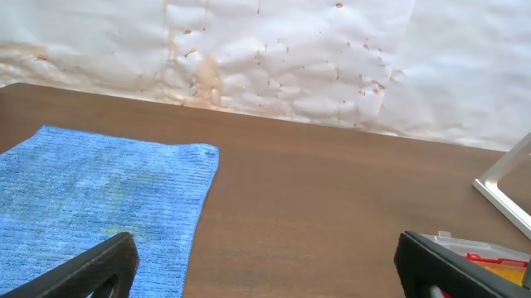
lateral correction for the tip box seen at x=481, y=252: 267 millimeters to the right.
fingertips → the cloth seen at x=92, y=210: 290 millimeters.
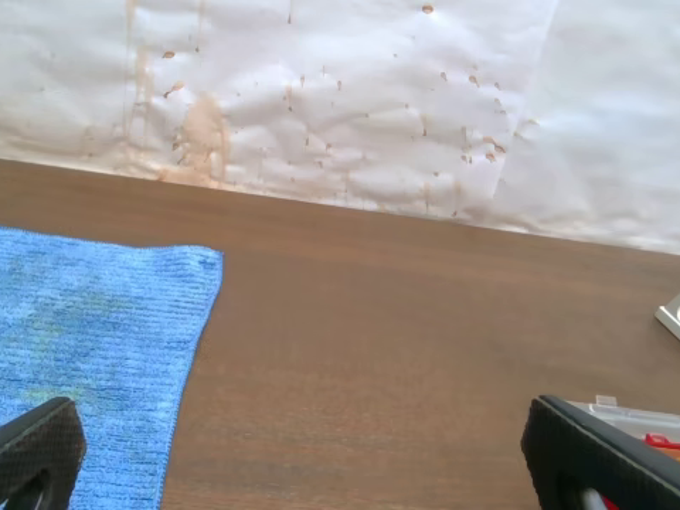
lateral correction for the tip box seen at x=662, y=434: 259 millimeters to the right.
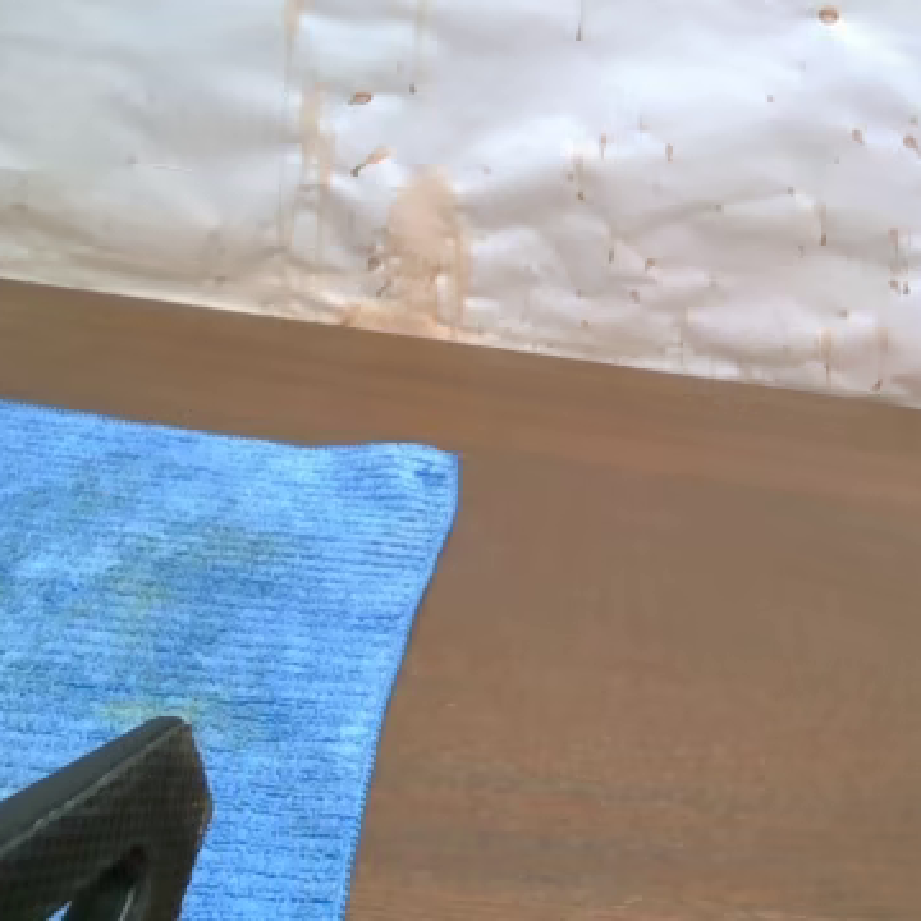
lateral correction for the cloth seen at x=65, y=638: 209 millimeters to the left.
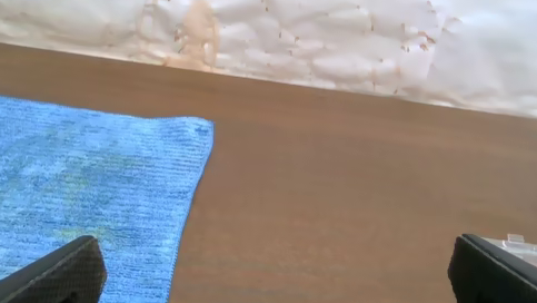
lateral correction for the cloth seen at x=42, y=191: 217 millimeters to the left.
